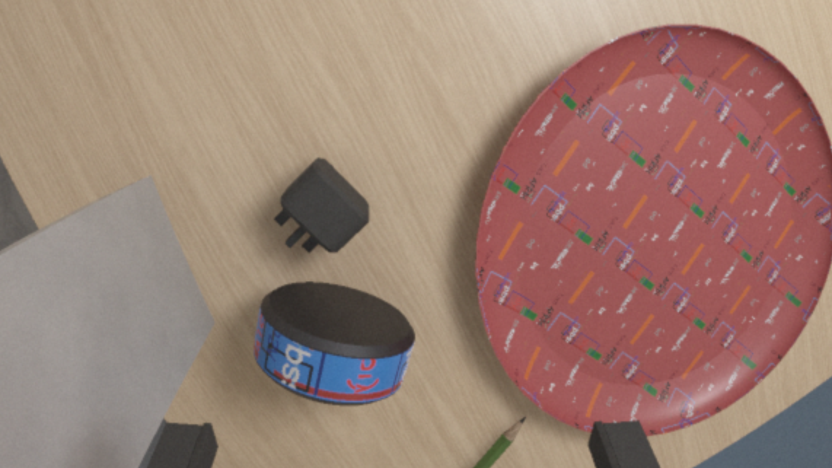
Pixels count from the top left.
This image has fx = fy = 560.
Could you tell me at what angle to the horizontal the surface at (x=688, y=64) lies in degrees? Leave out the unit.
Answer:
24
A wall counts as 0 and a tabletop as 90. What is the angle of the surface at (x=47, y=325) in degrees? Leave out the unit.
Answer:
0
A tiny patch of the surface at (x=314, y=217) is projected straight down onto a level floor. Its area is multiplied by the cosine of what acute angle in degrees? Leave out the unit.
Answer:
0
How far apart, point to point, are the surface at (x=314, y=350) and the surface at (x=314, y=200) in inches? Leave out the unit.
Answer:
2.9
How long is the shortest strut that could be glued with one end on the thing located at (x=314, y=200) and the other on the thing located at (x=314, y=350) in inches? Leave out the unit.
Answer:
0.7
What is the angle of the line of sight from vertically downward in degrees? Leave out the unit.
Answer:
16
